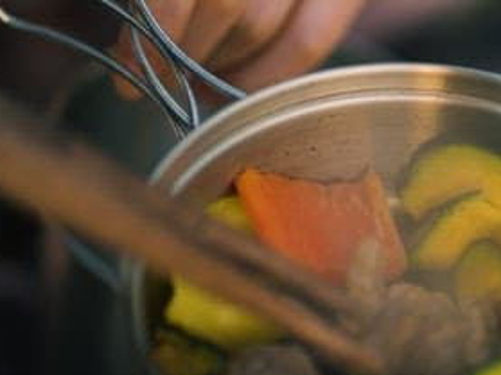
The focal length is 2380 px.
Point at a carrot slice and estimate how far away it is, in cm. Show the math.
Pixel: (322, 221)
Endpoints: (236, 189), (403, 244)
Span in pixels = sqrt((403 - 236)**2 + (244 - 189)**2) = 176 px
True span ~ 4.5 cm
Depth = focal length * true span / span in pixels = 2380 * 4.5 / 176 = 60.9 cm
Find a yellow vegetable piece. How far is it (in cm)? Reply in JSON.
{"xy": [492, 183], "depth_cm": 62.8}
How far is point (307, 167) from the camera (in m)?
0.630
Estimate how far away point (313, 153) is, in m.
0.627
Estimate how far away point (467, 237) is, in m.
0.620
